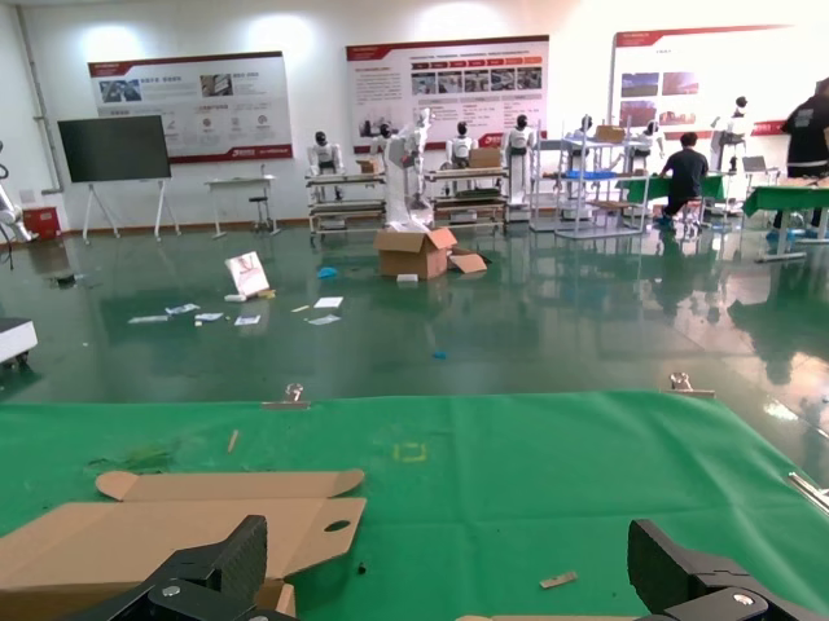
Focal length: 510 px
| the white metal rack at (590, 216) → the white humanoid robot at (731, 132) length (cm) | 197.8 |
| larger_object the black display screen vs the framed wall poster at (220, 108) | framed wall poster |
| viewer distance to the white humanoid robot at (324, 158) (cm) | 703.8 |
